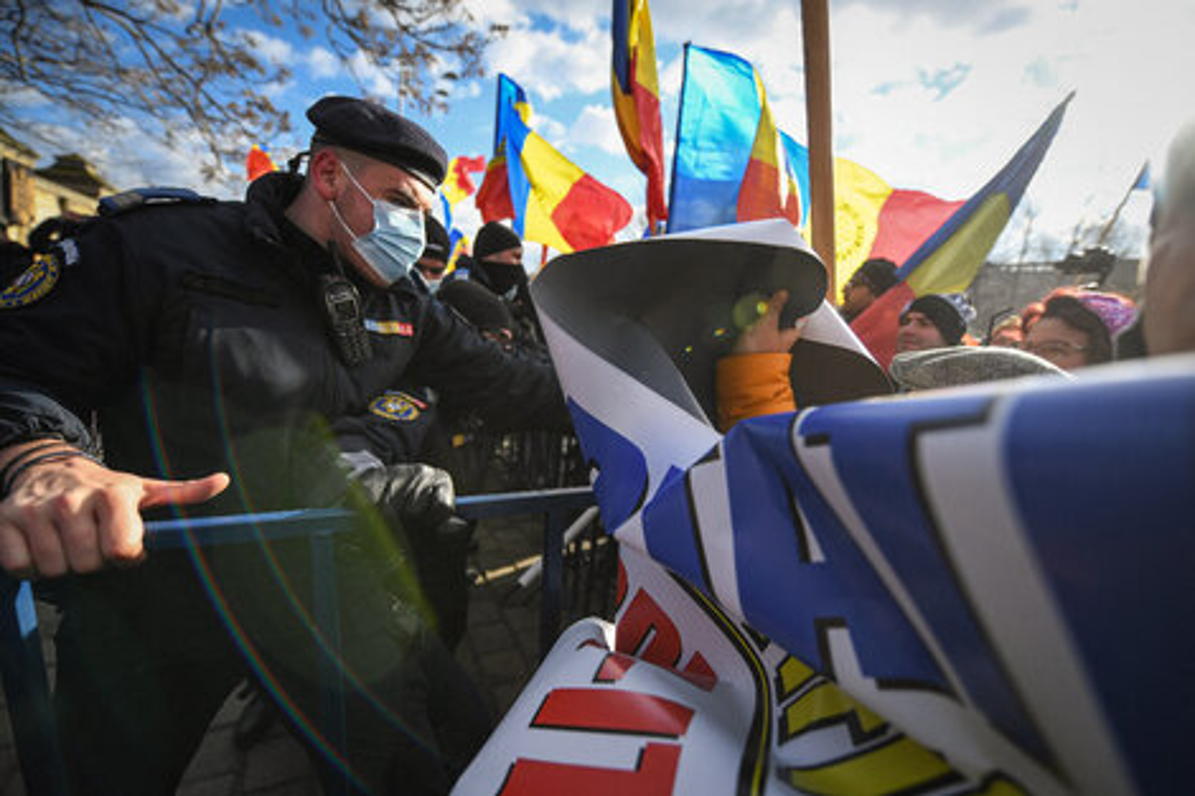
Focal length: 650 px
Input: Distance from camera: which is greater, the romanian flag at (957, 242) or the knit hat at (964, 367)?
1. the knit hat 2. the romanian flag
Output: 2. the romanian flag
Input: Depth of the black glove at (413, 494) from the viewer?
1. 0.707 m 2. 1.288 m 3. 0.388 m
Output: 1. 0.707 m
